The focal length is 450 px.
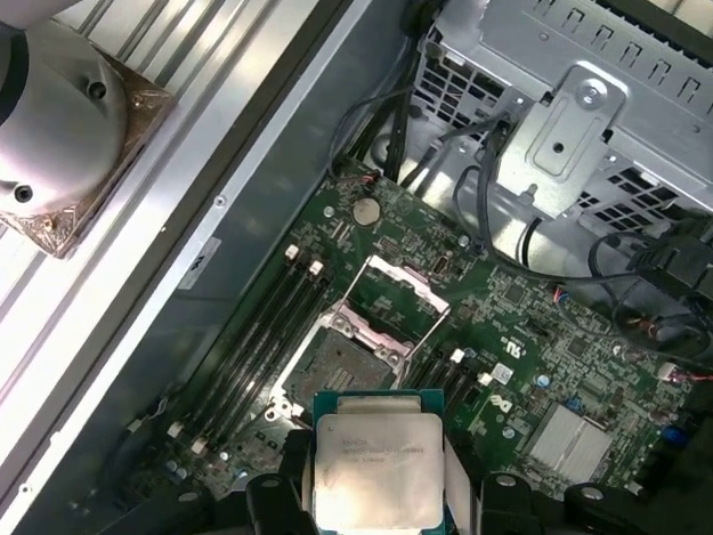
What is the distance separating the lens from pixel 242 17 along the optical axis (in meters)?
0.375

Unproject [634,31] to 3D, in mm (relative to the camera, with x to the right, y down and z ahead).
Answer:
(159, -135, 258)

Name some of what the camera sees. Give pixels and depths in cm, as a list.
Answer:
- cpu cover [391,299]: 32.9 cm

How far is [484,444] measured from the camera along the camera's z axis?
0.319 metres

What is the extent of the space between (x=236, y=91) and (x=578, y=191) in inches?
10.55

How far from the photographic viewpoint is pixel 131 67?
372 mm

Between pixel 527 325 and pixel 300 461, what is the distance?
24.1 centimetres

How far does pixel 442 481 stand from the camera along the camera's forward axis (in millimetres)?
152

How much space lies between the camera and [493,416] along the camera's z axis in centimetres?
32.1

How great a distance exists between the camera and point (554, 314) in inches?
12.87

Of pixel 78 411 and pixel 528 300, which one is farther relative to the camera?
pixel 528 300

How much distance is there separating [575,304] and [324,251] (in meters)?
0.186

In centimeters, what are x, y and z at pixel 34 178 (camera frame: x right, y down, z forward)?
(-22.6, -6.2, 31.3)

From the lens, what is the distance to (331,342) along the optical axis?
0.323m

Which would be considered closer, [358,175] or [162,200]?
[358,175]

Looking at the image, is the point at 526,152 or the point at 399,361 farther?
the point at 399,361

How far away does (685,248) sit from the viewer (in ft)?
0.834

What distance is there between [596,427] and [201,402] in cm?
27.9
